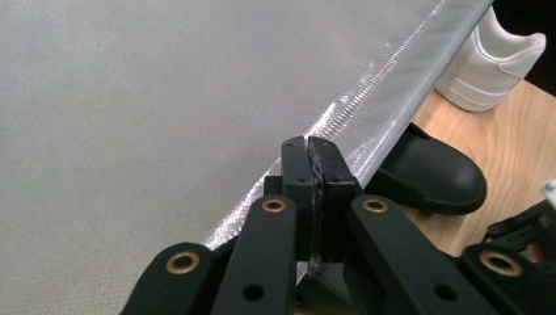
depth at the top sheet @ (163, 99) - 5.9 inches
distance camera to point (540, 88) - 18.4 inches
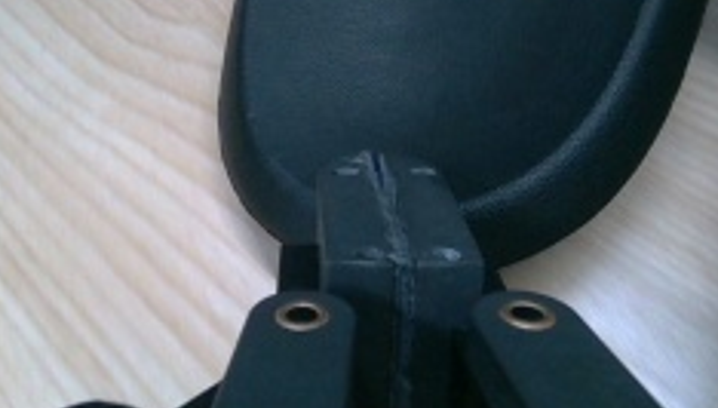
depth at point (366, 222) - 3.4 inches
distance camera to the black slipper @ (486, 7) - 4.7 inches
